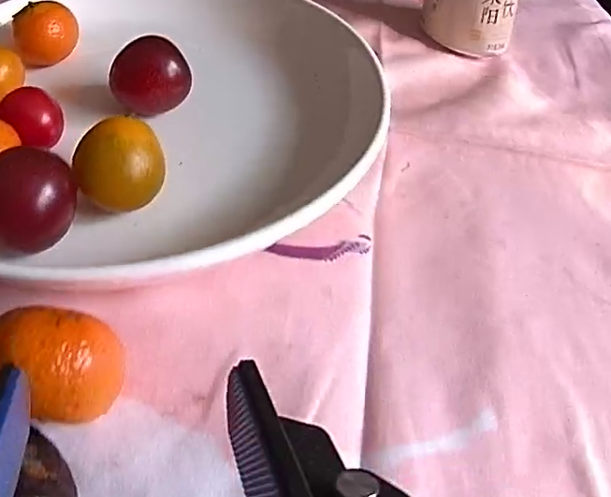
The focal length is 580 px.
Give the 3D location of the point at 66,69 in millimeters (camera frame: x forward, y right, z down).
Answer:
(295, -131, -103)

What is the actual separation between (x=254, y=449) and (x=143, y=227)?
0.142 meters

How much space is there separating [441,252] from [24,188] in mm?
162

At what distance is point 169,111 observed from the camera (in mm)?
275

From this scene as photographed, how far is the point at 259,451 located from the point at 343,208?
16.1 cm

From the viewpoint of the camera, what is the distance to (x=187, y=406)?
17.6cm

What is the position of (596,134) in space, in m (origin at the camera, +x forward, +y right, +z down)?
(0.298, 0.172, -0.061)

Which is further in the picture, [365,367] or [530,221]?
[530,221]

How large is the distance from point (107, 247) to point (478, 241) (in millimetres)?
152

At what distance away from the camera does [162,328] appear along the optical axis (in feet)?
0.635

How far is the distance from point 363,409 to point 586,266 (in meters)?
0.124

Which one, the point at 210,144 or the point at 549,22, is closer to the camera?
the point at 210,144

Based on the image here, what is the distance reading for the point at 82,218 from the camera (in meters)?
0.220

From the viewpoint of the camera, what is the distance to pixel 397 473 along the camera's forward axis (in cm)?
16.8

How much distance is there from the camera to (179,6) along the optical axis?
329 millimetres

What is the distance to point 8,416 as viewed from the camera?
0.301 feet

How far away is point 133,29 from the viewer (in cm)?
32.3

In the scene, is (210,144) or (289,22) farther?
(289,22)

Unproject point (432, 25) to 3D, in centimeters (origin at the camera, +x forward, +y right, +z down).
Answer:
(36.0, 9.2, -14.3)

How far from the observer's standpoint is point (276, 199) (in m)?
0.232

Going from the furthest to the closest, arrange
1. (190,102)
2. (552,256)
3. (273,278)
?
(190,102)
(552,256)
(273,278)

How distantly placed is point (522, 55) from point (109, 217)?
0.300m

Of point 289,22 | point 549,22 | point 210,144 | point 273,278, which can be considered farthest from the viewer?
point 549,22
